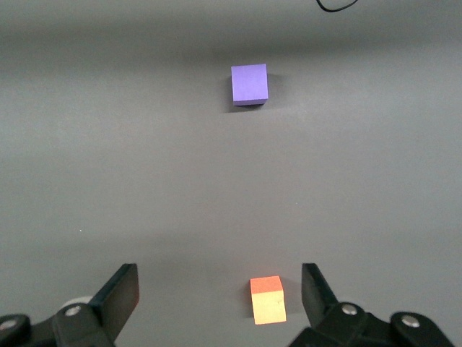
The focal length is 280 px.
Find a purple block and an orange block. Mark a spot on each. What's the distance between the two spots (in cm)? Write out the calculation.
Purple block: pixel (250, 84), depth ≈ 48.6 cm
Orange block: pixel (267, 299), depth ≈ 52.7 cm
Offset across the image ≈ 39.5 cm
Depth offset = 52.7 - 48.6 = 4.1 cm
Total distance = √(offset across the image² + depth offset²) = √(39.5² + 4.1²) = 39.7 cm
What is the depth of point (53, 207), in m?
0.577
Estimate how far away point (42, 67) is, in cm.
55.1
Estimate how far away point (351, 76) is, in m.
0.540
